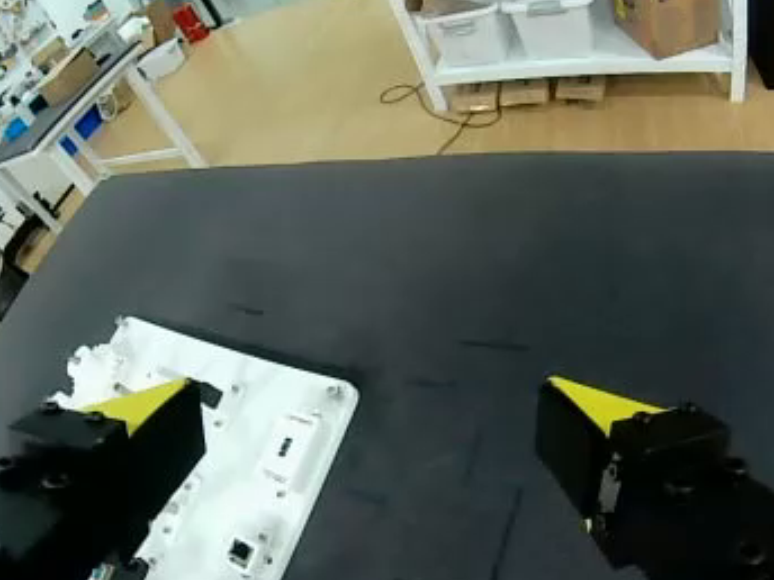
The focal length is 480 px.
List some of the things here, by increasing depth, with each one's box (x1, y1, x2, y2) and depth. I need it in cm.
- white metal shelf: [434, 22, 734, 85]; 134.0 cm
- cardboard box: [556, 74, 608, 101]; 145.7 cm
- white storage bin: [423, 0, 513, 67]; 148.8 cm
- cardboard box: [500, 79, 551, 108]; 155.5 cm
- cardboard box: [40, 49, 99, 108]; 162.1 cm
- cardboard box: [446, 83, 500, 112]; 167.1 cm
- cardboard box: [32, 38, 68, 72]; 284.1 cm
- red object: [173, 2, 209, 43]; 349.1 cm

